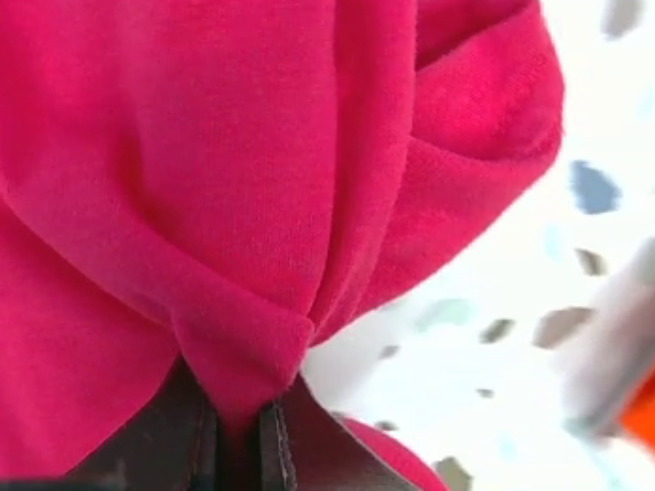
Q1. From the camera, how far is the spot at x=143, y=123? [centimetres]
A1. 10.7 centimetres

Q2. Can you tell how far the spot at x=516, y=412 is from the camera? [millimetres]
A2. 247 millimetres

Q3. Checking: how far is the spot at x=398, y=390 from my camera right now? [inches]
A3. 9.1 inches

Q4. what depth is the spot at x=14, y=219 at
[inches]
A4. 5.2 inches

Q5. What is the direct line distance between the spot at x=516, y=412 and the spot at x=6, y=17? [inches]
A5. 7.7 inches

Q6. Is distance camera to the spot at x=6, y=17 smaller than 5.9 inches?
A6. Yes

